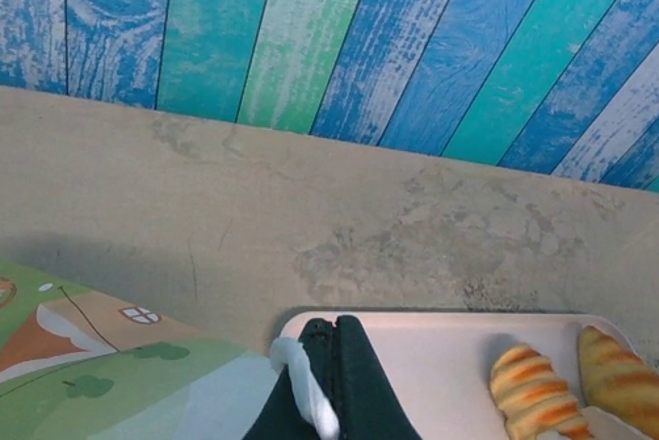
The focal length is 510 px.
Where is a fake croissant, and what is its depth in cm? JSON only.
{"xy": [534, 399], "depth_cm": 41.8}
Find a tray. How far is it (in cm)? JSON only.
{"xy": [436, 356], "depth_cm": 46.4}
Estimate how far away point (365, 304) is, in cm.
48.2
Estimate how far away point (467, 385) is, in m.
0.454
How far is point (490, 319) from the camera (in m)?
0.507
